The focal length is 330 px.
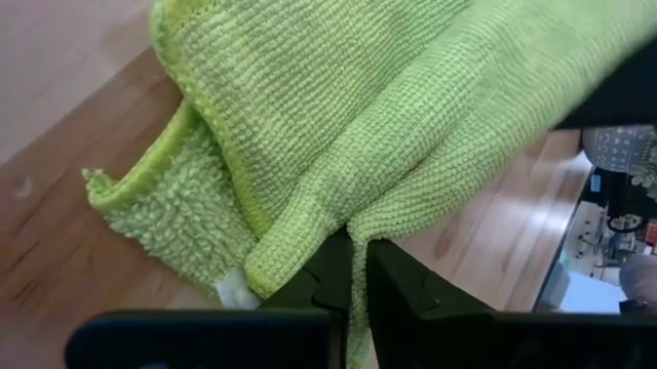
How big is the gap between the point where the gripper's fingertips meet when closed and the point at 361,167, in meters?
0.028

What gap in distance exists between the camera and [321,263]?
3.07 inches

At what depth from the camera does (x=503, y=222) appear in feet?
0.740

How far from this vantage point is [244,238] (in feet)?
0.316

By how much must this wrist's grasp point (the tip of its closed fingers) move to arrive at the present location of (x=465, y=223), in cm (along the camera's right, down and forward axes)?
(6.7, 0.2, 8.0)

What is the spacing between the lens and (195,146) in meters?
0.085

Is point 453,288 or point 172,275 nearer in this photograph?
point 453,288

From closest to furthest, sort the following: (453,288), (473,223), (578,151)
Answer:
(453,288) → (473,223) → (578,151)

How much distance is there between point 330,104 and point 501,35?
6.5 cm

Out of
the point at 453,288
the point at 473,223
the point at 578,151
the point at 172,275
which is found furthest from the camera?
the point at 578,151

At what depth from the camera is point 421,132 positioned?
0.100 metres

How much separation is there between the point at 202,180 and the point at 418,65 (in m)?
0.075

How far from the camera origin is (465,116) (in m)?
0.108

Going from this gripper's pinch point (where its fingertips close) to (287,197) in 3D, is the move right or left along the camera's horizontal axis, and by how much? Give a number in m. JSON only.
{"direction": "left", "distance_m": 0.023}

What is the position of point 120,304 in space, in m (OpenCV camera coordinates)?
(-0.054, 0.030, 0.085)

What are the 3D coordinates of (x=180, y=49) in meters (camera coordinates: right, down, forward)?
(-0.036, -0.033, 0.078)

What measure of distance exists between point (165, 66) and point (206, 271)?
5.4 cm

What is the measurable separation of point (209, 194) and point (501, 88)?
100 mm

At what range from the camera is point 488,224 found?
8.28 inches

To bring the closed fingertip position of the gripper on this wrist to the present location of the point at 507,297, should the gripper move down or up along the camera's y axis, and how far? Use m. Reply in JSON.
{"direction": "down", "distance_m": 0.068}

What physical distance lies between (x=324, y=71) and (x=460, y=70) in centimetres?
4.4

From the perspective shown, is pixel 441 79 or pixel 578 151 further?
pixel 578 151

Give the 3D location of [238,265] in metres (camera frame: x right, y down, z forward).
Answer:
(-0.027, 0.023, 0.095)

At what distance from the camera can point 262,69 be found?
89 millimetres

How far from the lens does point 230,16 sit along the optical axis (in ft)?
0.271

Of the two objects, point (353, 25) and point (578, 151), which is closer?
point (353, 25)
